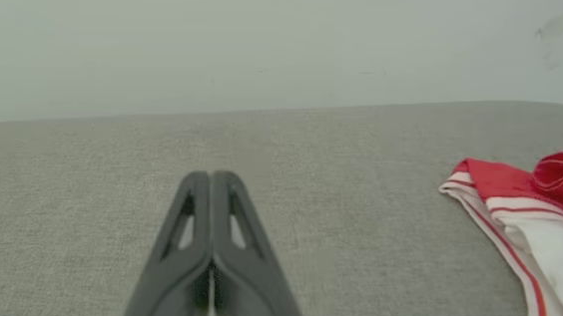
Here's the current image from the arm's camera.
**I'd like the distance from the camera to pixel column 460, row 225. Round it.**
33 centimeters.

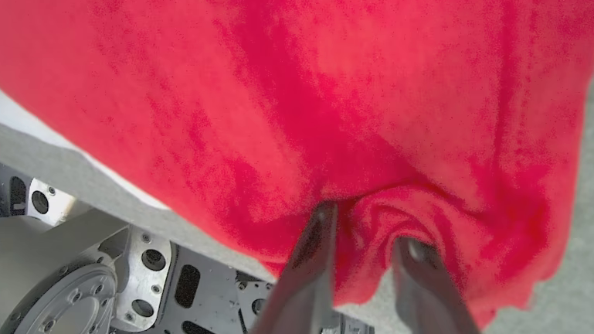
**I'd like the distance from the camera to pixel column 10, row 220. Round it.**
39 centimeters.

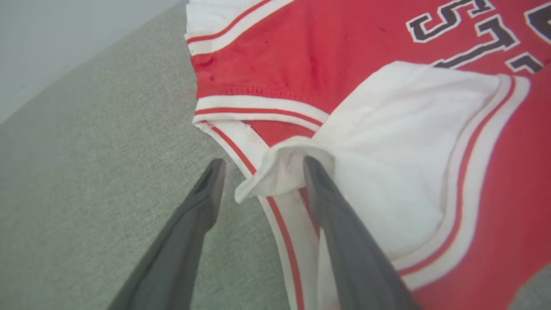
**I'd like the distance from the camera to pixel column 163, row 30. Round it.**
23 centimeters.

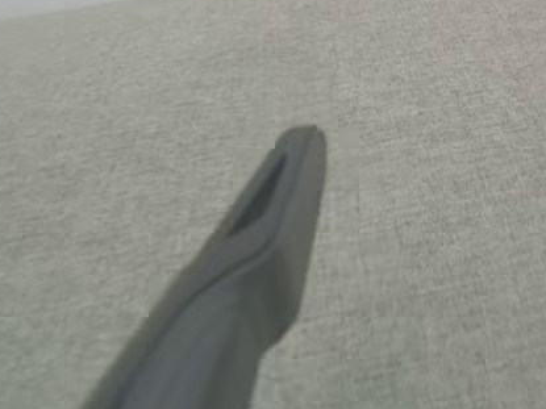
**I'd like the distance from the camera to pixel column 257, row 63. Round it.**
25 centimeters.

